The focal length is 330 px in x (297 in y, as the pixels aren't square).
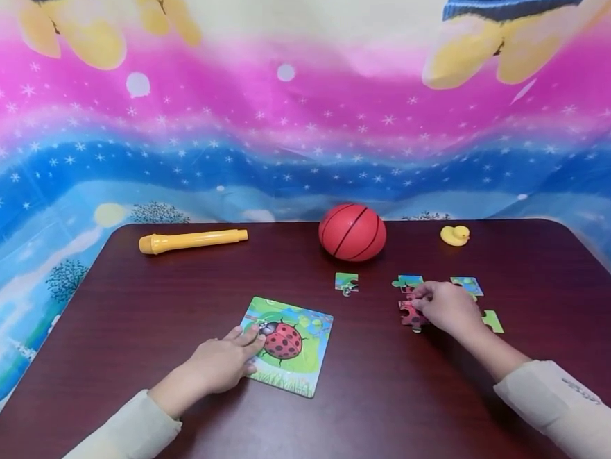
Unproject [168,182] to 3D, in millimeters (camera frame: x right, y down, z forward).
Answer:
(-283, -108, 640)

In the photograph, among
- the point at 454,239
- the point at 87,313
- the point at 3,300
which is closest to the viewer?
the point at 3,300

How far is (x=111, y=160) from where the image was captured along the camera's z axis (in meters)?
0.601

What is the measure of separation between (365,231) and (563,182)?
1.309 ft

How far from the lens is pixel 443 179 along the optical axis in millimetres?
695

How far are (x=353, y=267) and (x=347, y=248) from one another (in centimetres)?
8.2

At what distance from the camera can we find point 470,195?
2.425 ft

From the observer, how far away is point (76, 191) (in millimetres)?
605

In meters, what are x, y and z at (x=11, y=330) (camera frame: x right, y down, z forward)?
(-0.479, 0.185, 0.475)

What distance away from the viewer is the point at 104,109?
1.649 ft

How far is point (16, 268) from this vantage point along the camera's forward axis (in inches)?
19.11

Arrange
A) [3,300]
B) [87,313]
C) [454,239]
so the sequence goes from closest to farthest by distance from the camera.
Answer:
[3,300]
[87,313]
[454,239]

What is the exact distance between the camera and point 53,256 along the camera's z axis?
0.566 meters

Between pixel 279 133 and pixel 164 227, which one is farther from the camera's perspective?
pixel 164 227

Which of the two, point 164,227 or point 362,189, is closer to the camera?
point 362,189

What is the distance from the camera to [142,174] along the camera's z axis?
0.626m

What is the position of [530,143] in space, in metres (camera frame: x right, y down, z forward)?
(0.401, -0.174, 0.652)

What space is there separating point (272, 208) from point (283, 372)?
363mm

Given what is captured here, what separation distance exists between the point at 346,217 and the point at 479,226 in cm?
40.0

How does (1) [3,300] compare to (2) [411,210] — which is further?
(2) [411,210]

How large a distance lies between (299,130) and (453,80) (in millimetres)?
228

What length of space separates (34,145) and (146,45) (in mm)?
284

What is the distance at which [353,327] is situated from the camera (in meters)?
0.566
